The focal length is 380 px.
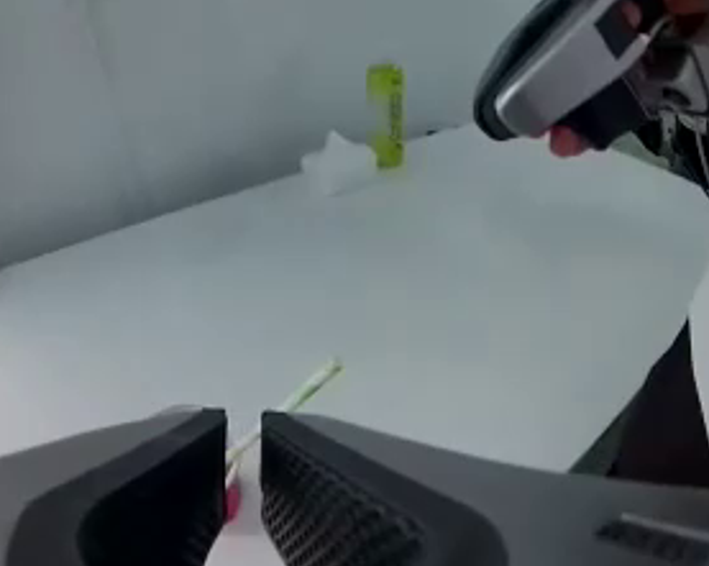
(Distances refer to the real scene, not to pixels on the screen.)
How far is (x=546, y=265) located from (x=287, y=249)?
0.329 metres

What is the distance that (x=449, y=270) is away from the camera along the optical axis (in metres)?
0.478

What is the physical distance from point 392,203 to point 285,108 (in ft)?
1.039

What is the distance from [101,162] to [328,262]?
43.3 cm

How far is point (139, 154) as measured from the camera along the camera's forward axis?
57.5 centimetres

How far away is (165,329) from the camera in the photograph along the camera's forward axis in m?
0.387

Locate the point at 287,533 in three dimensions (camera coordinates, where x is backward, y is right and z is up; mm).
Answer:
(-99, -15, -70)

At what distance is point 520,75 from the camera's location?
0.508ft

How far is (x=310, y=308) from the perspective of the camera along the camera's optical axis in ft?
1.396

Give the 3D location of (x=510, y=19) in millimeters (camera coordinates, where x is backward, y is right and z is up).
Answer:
(-1064, 534, 795)

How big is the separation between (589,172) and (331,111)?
529 millimetres

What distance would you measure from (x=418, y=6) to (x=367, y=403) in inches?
35.85

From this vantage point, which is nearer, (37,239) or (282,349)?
(282,349)

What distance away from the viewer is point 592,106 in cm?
19.5

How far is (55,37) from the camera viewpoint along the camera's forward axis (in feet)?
1.296

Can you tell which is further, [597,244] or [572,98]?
[597,244]

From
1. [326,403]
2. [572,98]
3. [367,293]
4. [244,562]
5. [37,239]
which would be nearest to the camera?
[572,98]

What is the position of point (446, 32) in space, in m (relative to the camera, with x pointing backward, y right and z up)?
(-0.909, 0.272, 0.639)

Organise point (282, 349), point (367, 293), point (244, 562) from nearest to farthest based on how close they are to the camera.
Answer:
point (244, 562), point (282, 349), point (367, 293)

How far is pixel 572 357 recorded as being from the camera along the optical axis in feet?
1.229

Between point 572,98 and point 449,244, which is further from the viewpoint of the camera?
point 449,244

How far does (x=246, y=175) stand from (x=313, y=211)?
0.762 ft

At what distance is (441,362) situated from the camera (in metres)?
0.372
